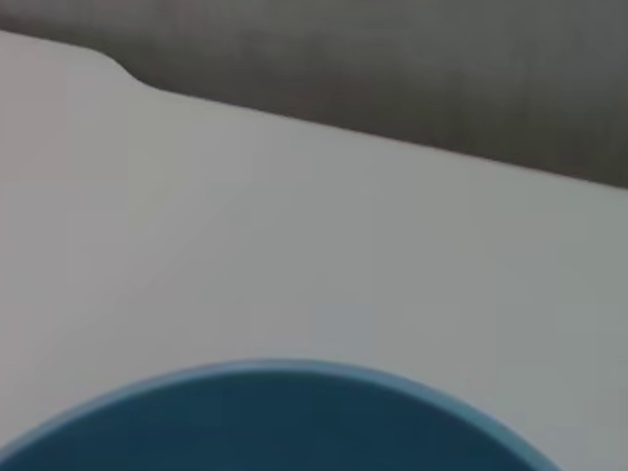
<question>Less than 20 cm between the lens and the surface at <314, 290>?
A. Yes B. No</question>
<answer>B</answer>
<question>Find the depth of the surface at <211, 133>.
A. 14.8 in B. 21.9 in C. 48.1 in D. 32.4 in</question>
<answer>B</answer>
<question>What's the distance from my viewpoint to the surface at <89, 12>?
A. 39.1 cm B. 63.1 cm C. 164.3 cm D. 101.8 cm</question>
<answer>B</answer>
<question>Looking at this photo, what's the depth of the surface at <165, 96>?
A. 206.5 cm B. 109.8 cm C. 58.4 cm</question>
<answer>C</answer>
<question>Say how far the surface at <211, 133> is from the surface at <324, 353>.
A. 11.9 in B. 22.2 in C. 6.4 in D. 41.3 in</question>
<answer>C</answer>
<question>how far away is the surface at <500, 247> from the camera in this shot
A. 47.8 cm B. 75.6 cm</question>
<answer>A</answer>
